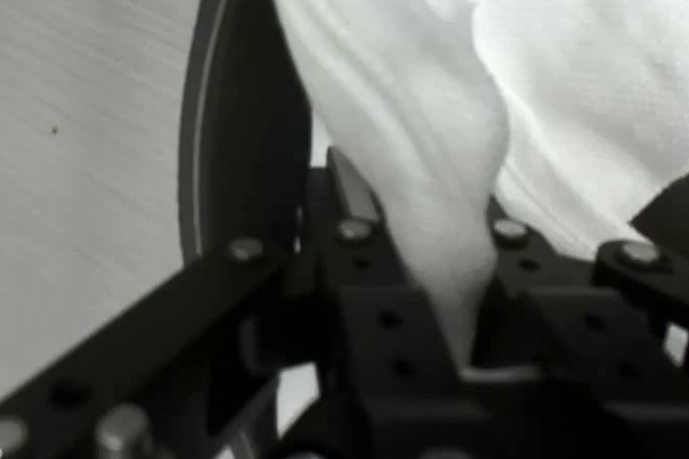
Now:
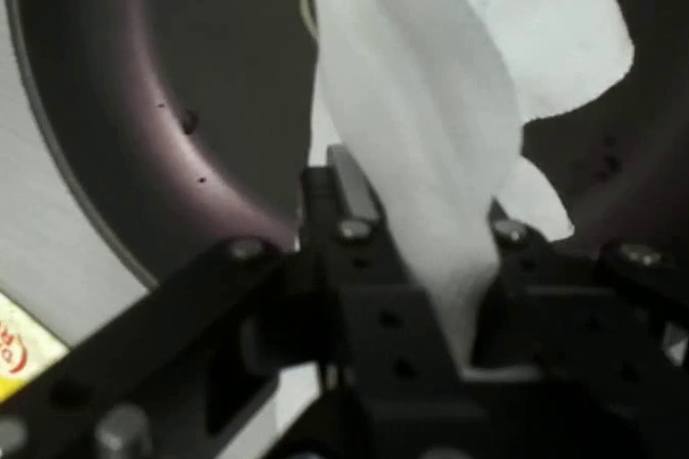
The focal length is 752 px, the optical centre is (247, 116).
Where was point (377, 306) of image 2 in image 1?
on the gripper
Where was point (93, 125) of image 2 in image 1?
hidden
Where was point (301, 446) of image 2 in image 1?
on the gripper
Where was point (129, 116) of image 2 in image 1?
hidden
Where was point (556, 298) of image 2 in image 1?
on the gripper
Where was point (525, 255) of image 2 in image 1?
on the gripper
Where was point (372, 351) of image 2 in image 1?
on the gripper
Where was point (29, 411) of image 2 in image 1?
on the gripper
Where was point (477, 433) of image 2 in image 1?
on the gripper
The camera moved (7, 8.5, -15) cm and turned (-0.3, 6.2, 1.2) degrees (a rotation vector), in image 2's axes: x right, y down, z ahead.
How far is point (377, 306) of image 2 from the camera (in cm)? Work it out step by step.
Match in image 1: it moves with the camera, so can't triangulate
Estimated depth: about 10.0 cm
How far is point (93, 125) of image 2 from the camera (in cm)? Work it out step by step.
Match in image 1: hidden, so can't triangulate
Estimated depth: about 36.6 cm
